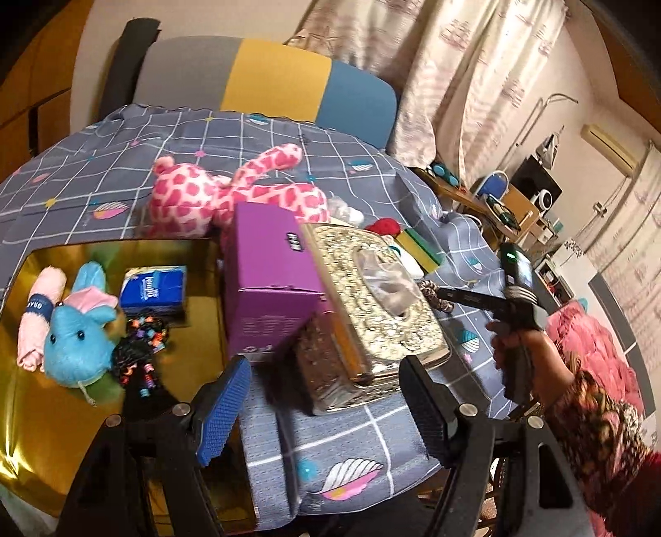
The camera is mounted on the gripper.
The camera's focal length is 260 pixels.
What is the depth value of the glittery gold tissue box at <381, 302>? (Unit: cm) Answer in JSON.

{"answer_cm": 20.4}

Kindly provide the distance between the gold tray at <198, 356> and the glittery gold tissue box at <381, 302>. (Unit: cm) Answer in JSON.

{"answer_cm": 18.0}

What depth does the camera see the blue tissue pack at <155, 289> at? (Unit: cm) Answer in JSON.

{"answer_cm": 21.4}

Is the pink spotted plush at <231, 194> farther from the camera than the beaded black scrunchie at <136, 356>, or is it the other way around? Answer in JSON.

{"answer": "pink spotted plush"}

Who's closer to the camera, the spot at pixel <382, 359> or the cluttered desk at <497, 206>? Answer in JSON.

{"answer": "spot at pixel <382, 359>"}

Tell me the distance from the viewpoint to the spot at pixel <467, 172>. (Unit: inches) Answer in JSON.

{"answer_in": 57.3}

